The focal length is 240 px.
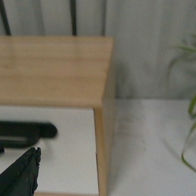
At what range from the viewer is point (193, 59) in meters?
0.58

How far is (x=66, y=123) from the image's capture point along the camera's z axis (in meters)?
0.32

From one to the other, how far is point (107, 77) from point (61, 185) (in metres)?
0.20

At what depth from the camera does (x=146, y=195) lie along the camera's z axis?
0.42 metres

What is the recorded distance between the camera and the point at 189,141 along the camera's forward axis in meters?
0.53

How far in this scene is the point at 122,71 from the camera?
61.9cm

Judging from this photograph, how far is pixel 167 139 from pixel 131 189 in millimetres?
157

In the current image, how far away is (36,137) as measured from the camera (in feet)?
1.04

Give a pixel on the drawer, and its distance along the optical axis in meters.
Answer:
(71,146), 0.345 meters

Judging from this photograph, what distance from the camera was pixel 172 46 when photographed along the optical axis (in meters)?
0.56

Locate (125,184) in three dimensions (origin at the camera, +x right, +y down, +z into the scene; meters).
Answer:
(0.052, 0.160, 0.443)

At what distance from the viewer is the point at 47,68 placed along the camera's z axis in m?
0.39

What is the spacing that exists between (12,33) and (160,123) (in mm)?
412

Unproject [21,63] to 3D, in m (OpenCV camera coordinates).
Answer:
(-0.130, -0.059, 0.411)

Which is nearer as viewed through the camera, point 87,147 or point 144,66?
point 87,147

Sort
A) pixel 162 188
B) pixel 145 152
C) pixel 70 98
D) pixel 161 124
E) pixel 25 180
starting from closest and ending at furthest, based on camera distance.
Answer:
pixel 25 180 < pixel 70 98 < pixel 162 188 < pixel 145 152 < pixel 161 124

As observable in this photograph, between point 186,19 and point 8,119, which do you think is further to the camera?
point 186,19

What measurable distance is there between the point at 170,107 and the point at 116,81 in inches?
6.29
